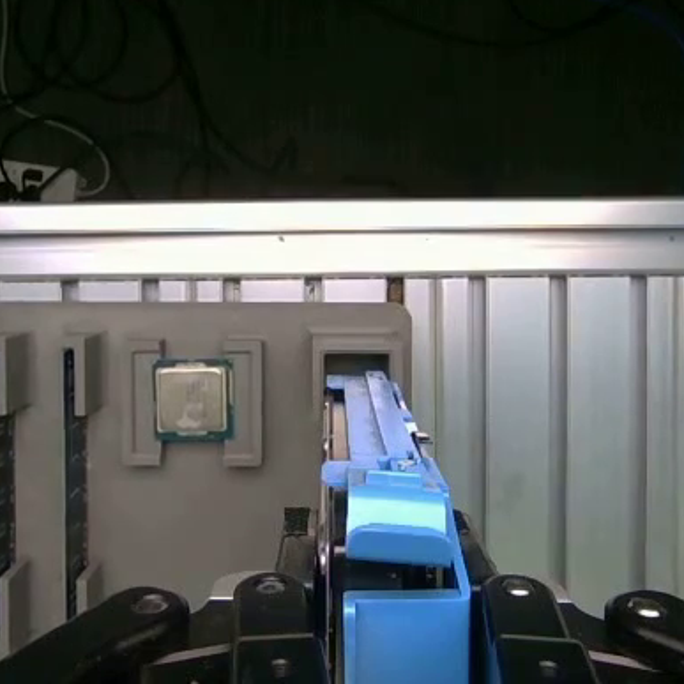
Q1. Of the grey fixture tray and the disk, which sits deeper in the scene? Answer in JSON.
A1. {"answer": "grey fixture tray"}

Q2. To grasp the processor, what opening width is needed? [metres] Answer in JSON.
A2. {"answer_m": 0.036}

